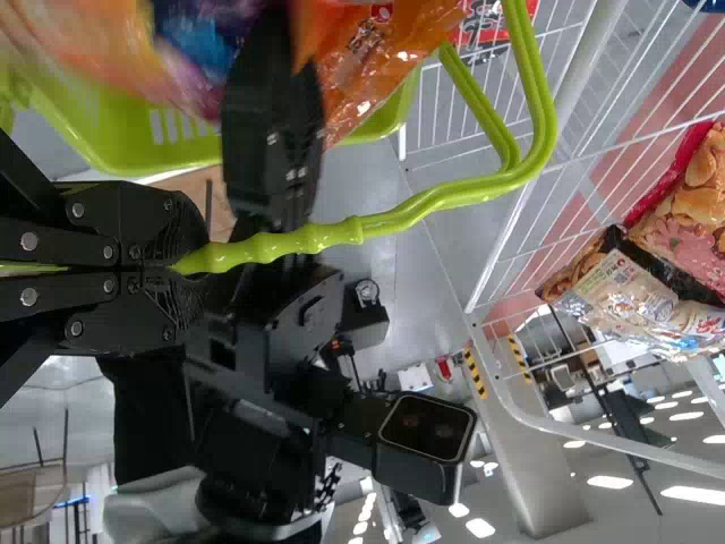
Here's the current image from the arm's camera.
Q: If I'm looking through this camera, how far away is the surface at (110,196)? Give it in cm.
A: 13.2
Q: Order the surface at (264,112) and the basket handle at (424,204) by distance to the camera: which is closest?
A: surface at (264,112)
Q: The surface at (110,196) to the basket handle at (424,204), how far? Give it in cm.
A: 11.9
